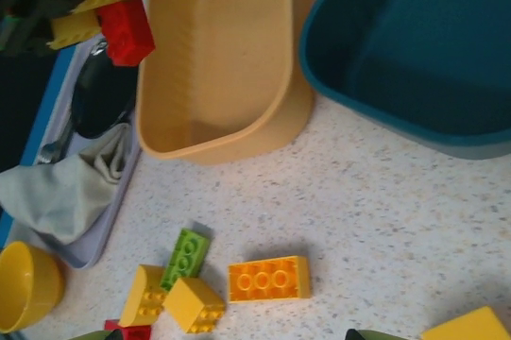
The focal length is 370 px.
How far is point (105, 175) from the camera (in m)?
0.42
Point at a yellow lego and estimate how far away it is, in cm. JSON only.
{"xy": [195, 307], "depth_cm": 30.9}
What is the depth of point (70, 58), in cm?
60.8
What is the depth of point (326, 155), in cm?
30.0
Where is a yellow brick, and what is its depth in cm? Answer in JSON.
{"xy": [144, 309], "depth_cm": 35.4}
